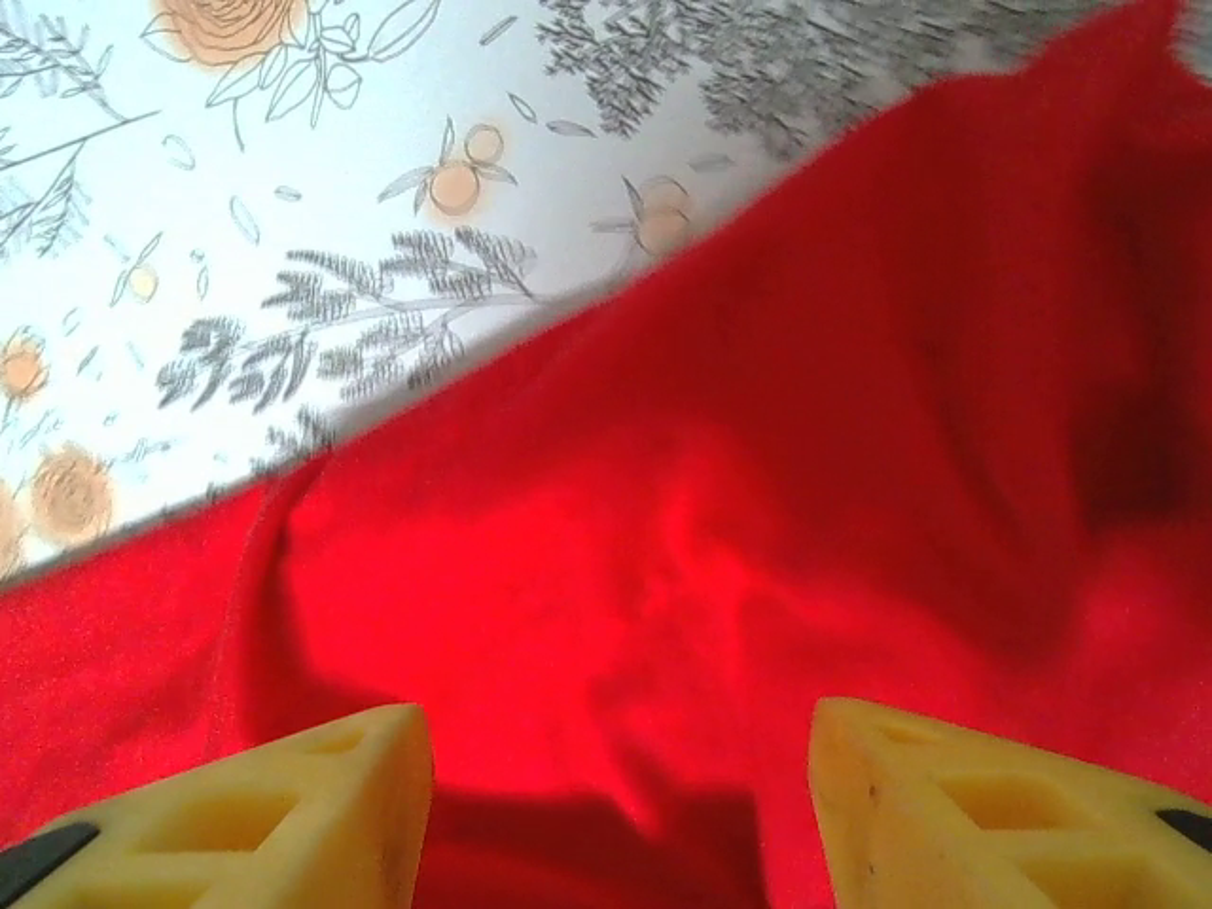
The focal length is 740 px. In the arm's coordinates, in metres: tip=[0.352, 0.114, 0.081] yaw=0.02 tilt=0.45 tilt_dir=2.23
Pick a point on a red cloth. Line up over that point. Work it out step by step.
Red cloth: at (881, 449)
Going straight down, the gripper lands at: (689, 618)
Gap right in the picture ≈ 0.034 m
Gap up in the picture ≈ 0.032 m
Picture right, in the arm's axes = (cos(yaw), sin(yaw)) = (cos(0.02), sin(0.02)) = (1.000, 0.020)
Picture up, in the arm's axes = (-sin(yaw), cos(yaw)) = (-0.020, 1.000)
Move = gap right × picture right + gap up × picture up = 0.034 × (1.000, 0.020) + 0.032 × (-0.020, 1.000) = (0.033, 0.033) m
Target = tip + move = (0.352, 0.114) + (0.033, 0.033) = (0.385, 0.147) m
Distance to move = √(0.033² + 0.033²) = 0.047 m
Lined up before moving (within 0.02 m)? 0.047 ≥ 0.02, so no
